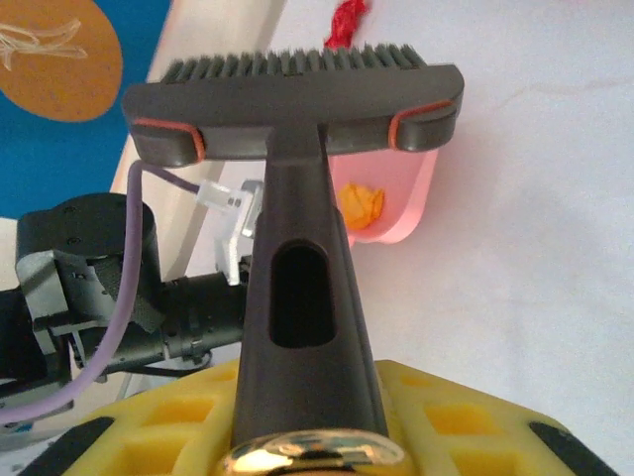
Operator: Quick one: depth of the dark hand brush near (x=297, y=88)?
Robot: 153 mm
Operator: What distance is the spot at (x=137, y=67) from the camera at?
Robot: 549 mm
Operator: Is distance camera to the spot at (x=529, y=28) smaller than 200 mm?
Robot: No
Operator: what is distance between the spot at (x=144, y=298) and the dark hand brush near (x=297, y=88)
Robot: 157 mm
Operator: How far do you reckon the spot at (x=80, y=439) is from the spot at (x=529, y=28)?
Robot: 386 mm
